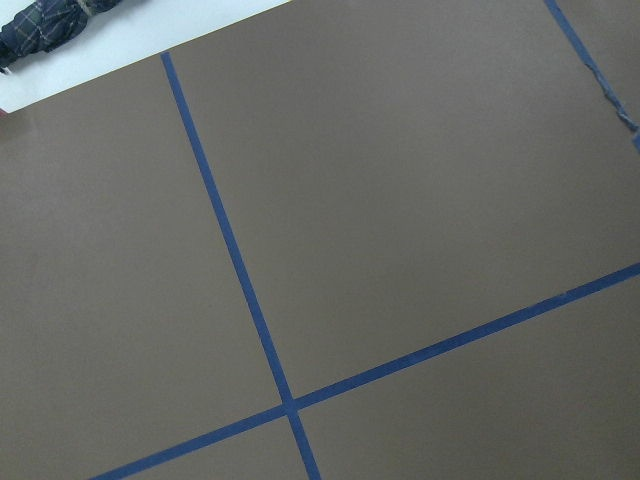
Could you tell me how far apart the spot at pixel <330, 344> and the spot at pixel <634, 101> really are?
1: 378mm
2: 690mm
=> 1
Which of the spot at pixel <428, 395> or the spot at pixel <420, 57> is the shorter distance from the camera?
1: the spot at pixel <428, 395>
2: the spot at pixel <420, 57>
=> 1
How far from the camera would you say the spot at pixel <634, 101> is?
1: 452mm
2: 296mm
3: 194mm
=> 1
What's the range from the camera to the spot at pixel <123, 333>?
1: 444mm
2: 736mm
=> 1
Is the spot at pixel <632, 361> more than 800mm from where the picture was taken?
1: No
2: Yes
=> 1
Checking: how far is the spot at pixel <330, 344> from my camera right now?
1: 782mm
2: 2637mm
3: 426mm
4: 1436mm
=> 3
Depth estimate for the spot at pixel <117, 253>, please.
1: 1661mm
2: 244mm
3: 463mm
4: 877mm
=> 3
